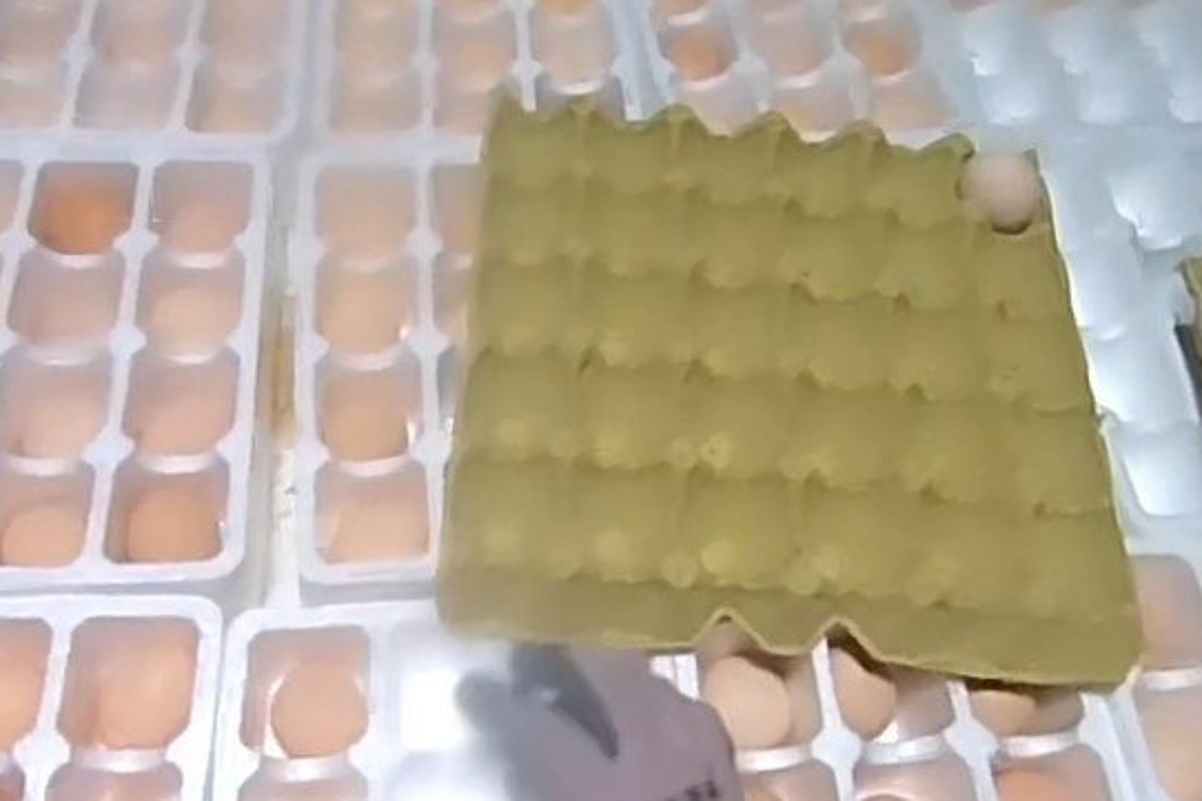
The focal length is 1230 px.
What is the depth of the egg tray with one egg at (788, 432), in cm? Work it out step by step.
Edges: (435, 572), (1133, 572)
Real span ≈ 32.0 cm
Apparent span = 1133 - 435 = 698 px
Distance from the camera = focal length · real span / apparent span = 1230 · 32.0 / 698 = 56.4 cm
